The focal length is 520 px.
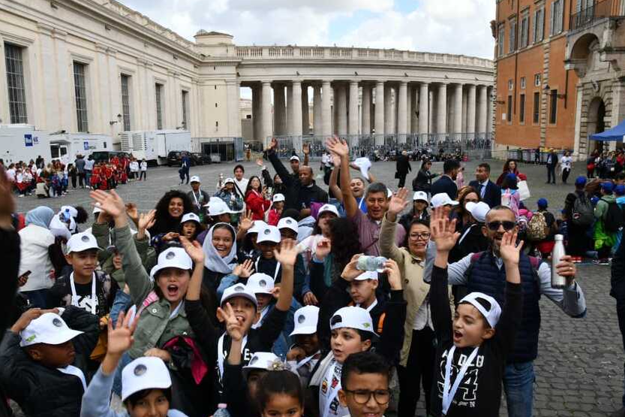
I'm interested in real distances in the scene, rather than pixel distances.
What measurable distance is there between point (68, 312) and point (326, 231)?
2.32 meters

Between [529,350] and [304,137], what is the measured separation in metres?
59.7

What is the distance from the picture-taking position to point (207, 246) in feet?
16.4

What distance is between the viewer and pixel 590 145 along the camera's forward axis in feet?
99.4

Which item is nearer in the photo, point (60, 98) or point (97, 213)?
point (97, 213)

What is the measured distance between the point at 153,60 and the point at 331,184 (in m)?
48.5

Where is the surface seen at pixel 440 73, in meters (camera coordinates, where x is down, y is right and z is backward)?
(-18.86, 17.85, -74.44)

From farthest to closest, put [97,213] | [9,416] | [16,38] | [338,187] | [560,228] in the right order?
[16,38], [560,228], [338,187], [97,213], [9,416]

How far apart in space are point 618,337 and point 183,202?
5753 mm

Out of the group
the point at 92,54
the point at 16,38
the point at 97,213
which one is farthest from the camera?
the point at 92,54

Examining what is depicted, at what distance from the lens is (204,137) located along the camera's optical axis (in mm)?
61441

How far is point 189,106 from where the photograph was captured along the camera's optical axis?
2411 inches

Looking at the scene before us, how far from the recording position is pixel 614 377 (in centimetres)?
560

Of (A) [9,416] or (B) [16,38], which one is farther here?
(B) [16,38]

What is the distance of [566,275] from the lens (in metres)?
3.29

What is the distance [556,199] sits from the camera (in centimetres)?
1953

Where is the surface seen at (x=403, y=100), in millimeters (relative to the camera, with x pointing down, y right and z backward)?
(-14554, 12166, -71390)

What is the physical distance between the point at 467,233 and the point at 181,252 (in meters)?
3.18

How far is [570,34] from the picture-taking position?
29427mm

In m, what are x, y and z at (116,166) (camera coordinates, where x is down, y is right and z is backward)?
(-2.42, -11.26, -29.29)

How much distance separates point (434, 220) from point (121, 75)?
4824 centimetres

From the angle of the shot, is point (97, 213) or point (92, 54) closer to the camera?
point (97, 213)

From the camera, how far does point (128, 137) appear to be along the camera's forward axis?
41248 millimetres
